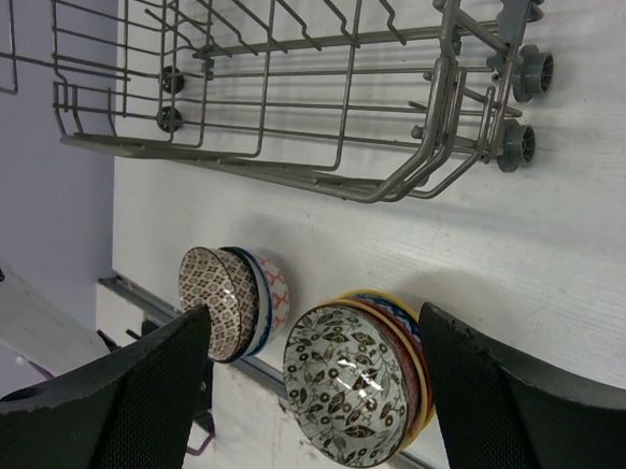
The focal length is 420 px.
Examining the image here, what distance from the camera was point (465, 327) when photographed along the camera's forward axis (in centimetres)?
11.5

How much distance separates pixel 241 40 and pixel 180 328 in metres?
0.416

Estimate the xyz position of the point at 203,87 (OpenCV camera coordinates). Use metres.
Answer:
(-0.132, -0.178, 0.519)

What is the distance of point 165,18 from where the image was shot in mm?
581

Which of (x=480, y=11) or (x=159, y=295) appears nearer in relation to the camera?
(x=480, y=11)

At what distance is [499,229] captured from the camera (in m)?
0.305

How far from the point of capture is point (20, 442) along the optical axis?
0.052 metres

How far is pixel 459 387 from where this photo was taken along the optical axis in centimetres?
10.3

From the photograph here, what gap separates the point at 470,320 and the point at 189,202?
0.414 metres

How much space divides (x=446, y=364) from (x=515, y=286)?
21.6 cm

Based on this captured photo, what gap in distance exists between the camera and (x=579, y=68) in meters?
0.267

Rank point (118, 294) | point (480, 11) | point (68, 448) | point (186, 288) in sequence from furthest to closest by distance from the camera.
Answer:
point (118, 294), point (186, 288), point (480, 11), point (68, 448)

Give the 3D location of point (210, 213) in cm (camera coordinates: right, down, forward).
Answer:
(-13.5, -2.7, 56.0)

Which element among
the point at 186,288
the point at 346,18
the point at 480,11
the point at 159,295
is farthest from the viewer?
the point at 159,295

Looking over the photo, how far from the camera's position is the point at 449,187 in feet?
1.082

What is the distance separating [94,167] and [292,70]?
0.508m

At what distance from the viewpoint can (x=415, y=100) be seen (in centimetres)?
34.0

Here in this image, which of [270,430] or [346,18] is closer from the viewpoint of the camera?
[346,18]

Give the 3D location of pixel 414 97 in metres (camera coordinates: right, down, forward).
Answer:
(0.081, -0.109, 0.340)

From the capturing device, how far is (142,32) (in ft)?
2.174

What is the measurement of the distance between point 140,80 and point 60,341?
41.9 cm

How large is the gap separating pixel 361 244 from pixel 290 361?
0.408 ft

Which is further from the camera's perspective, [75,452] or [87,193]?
[87,193]
